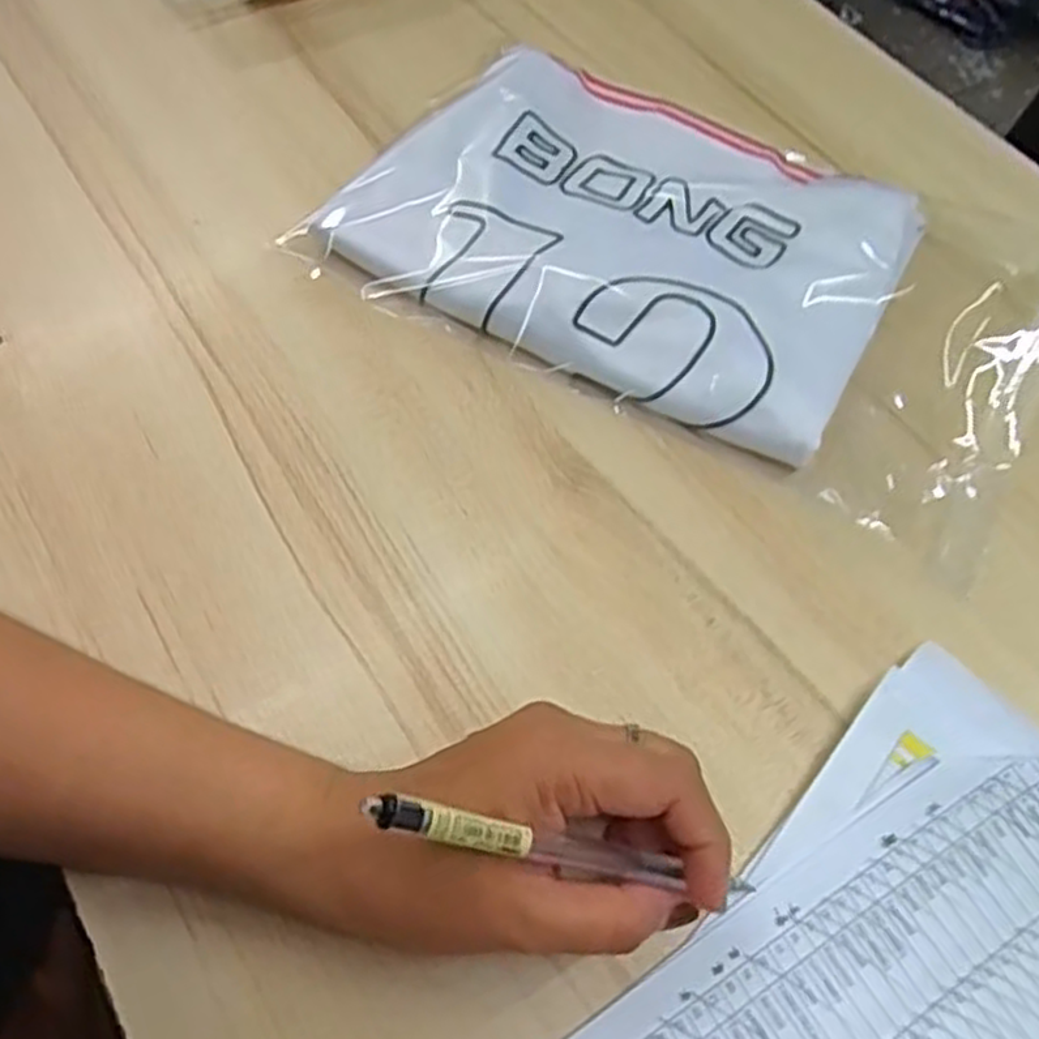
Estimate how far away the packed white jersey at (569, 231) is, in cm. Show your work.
Edge pixels: (390, 146), (869, 344)
Physical size ≈ 26.7 cm
Apparent size = √((869 − 390)² + (344 − 146)²) = 518 px
Focal length ≈ 890 px
Depth = focal length × physical size ÷ apparent size = 890 × 26.7 ÷ 518 = 45.9 cm
